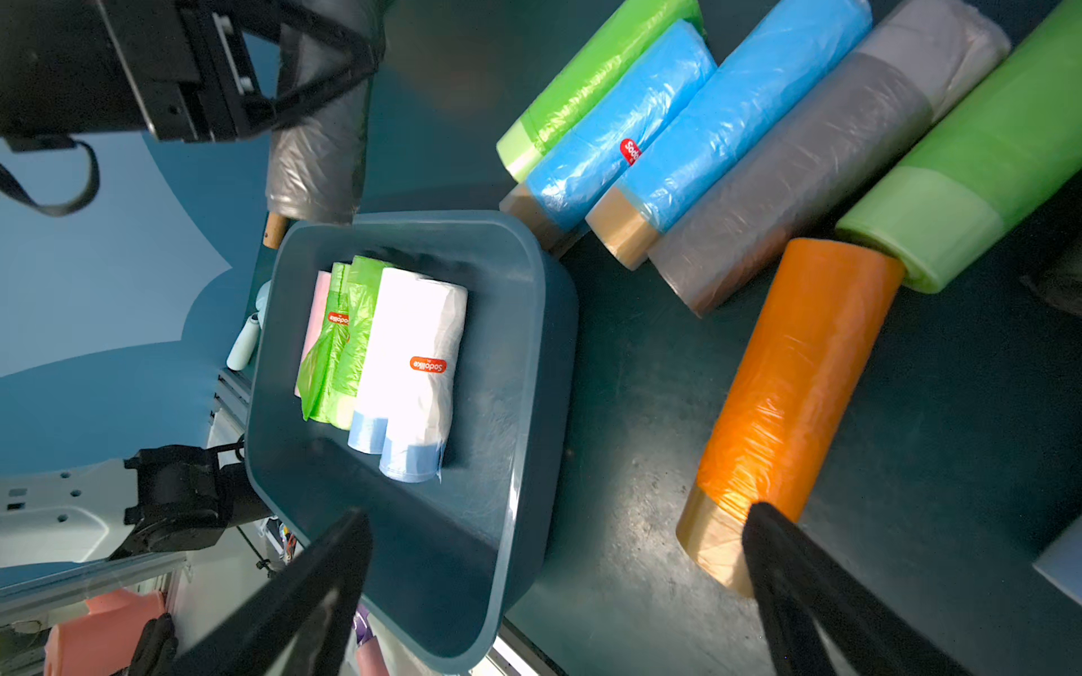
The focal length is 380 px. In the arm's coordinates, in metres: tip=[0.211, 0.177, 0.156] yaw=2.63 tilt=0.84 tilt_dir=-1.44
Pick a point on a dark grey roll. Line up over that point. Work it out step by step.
Dark grey roll: pixel (930, 52)
Going straight down, the gripper lands at: (696, 461)
Error right in the image ≈ 0.107 m
Error up in the image ≈ 0.158 m
Image right, in the arm's axes = (cos(yaw), sin(yaw)) = (cos(2.63), sin(2.63)) = (-0.872, 0.490)
Image up, in the arm's axes = (-sin(yaw), cos(yaw)) = (-0.490, -0.872)
Move = error right × image right + error up × image up = 0.107 × (-0.872, 0.490) + 0.158 × (-0.490, -0.872) = (-0.171, -0.085) m
New position = tip + move = (0.211, 0.177) + (-0.171, -0.085) = (0.040, 0.092) m
Length of the move = √((-0.171)² + (-0.085)²) = 0.191 m
Lined up to begin with (within 0.02 m)? 0.191 ≥ 0.02, so no
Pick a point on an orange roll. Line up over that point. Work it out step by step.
Orange roll: pixel (836, 285)
Going straight down, the gripper lands at: (696, 461)
Error right in the image ≈ 0.070 m
Error up in the image ≈ 0.076 m
Image right, in the arm's axes = (cos(yaw), sin(yaw)) = (cos(2.63), sin(2.63)) = (-0.872, 0.490)
Image up, in the arm's axes = (-sin(yaw), cos(yaw)) = (-0.490, -0.872)
Move = error right × image right + error up × image up = 0.070 × (-0.872, 0.490) + 0.076 × (-0.490, -0.872) = (-0.098, -0.032) m
New position = tip + move = (0.211, 0.177) + (-0.098, -0.032) = (0.113, 0.145) m
Length of the move = √((-0.098)² + (-0.032)²) = 0.103 m
Lined up to begin with (within 0.02 m)? 0.103 ≥ 0.02, so no
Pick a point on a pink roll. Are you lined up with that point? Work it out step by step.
Pink roll: pixel (317, 311)
Going straight down, the gripper lands at: (696, 461)
Error right in the image ≈ -0.360 m
Error up in the image ≈ 0.114 m
Image right, in the arm's axes = (cos(yaw), sin(yaw)) = (cos(2.63), sin(2.63)) = (-0.872, 0.490)
Image up, in the arm's axes = (-sin(yaw), cos(yaw)) = (-0.490, -0.872)
Move = error right × image right + error up × image up = -0.360 × (-0.872, 0.490) + 0.114 × (-0.490, -0.872) = (0.258, -0.276) m
New position = tip + move = (0.211, 0.177) + (0.258, -0.276) = (0.469, -0.099) m
Length of the move = √(0.258² + (-0.276)²) = 0.378 m
Lined up (within 0.02 m)? 0.378 ≥ 0.02, so no
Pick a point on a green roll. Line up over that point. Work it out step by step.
Green roll: pixel (986, 158)
Going straight down, the gripper lands at: (696, 461)
Error right in the image ≈ 0.116 m
Error up in the image ≈ 0.112 m
Image right, in the arm's axes = (cos(yaw), sin(yaw)) = (cos(2.63), sin(2.63)) = (-0.872, 0.490)
Image up, in the arm's axes = (-sin(yaw), cos(yaw)) = (-0.490, -0.872)
Move = error right × image right + error up × image up = 0.116 × (-0.872, 0.490) + 0.112 × (-0.490, -0.872) = (-0.156, -0.041) m
New position = tip + move = (0.211, 0.177) + (-0.156, -0.041) = (0.055, 0.136) m
Length of the move = √((-0.156)² + (-0.041)²) = 0.161 m
Lined up to begin with (within 0.02 m)? 0.161 ≥ 0.02, so no
